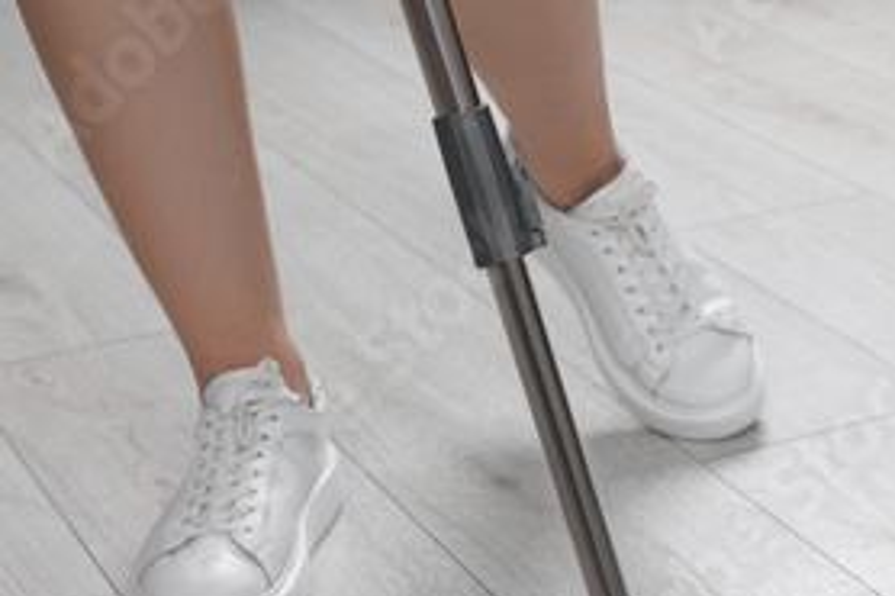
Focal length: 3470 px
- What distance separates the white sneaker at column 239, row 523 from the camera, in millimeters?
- It's 2421 millimeters away.
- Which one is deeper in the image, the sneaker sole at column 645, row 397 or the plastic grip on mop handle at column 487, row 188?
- The sneaker sole, it's more distant.
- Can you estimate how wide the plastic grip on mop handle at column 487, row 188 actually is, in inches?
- Probably around 1.5 inches.
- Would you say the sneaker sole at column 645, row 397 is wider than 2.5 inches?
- Yes
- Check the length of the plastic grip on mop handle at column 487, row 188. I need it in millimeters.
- Approximately 87 millimeters.
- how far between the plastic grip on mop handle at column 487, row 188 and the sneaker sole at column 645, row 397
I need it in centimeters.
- Straight line: 72.9 centimeters.
